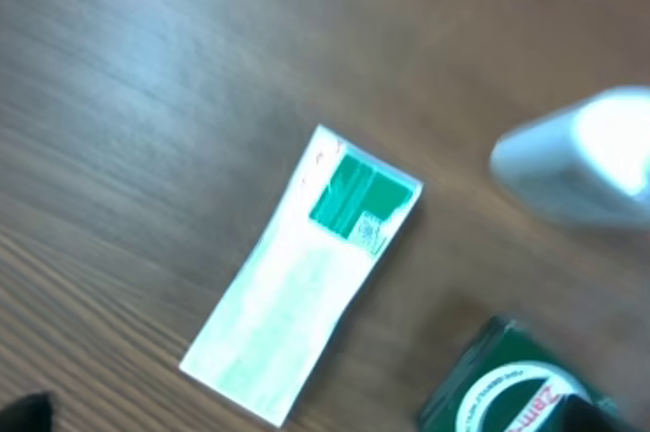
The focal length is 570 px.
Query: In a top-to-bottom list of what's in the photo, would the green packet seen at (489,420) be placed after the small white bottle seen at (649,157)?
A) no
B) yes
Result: B) yes
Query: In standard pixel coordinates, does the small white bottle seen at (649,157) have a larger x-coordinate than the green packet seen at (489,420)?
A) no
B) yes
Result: B) yes
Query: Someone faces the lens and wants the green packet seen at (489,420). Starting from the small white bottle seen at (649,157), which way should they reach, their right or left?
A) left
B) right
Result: B) right
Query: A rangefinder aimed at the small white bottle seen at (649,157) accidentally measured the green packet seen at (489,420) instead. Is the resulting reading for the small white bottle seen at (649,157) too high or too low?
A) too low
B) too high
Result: B) too high
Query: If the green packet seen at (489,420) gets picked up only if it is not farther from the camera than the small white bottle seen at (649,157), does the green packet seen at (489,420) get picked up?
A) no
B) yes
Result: A) no
